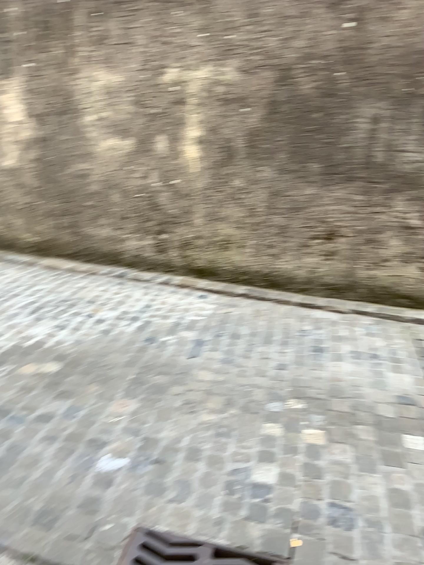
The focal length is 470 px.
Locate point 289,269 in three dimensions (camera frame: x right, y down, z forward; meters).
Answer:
(0.57, -0.09, 3.50)

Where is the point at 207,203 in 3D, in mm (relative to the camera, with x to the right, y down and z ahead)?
(-41, -598, 3611)

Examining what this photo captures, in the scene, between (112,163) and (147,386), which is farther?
(112,163)

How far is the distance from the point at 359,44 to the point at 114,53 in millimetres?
1803

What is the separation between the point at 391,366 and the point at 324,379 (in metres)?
0.42

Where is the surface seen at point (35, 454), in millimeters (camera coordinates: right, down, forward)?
(-724, 709, 1918)

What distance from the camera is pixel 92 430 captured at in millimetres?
2062

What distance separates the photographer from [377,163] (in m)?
3.12

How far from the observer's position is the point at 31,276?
3871 mm

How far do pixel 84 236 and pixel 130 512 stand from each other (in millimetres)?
2837

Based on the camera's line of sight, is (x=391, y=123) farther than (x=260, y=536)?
Yes

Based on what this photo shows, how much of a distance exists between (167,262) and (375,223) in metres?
1.64

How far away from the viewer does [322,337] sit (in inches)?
114

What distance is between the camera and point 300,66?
3.15 m

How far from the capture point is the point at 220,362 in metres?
2.62

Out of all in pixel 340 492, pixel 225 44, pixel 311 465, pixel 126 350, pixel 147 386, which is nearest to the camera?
pixel 340 492

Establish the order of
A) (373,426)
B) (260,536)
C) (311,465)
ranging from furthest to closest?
(373,426), (311,465), (260,536)

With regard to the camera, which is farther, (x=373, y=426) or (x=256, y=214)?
(x=256, y=214)

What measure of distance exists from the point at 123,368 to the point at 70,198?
6.71ft

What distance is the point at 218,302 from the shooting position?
11.2 feet

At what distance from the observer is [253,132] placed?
132 inches

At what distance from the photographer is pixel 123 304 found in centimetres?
335

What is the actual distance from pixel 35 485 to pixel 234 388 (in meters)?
1.01
